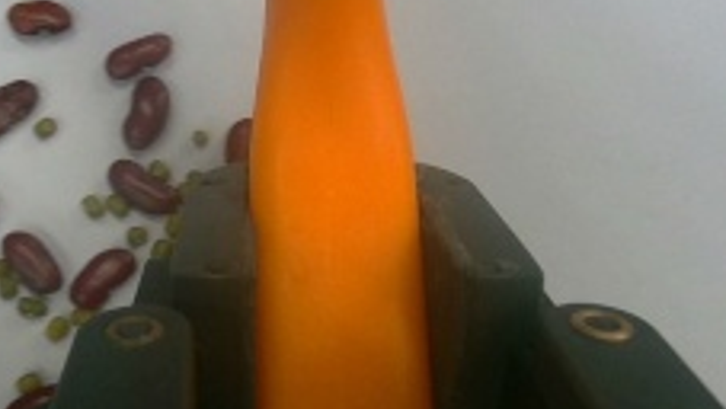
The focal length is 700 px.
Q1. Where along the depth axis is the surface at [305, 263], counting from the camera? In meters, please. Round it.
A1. 0.08 m

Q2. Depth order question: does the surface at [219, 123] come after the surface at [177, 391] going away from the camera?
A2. yes

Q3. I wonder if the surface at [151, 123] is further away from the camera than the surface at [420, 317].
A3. yes

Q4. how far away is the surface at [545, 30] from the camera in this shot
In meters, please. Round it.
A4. 0.18 m

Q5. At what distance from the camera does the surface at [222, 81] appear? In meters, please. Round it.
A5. 0.16 m

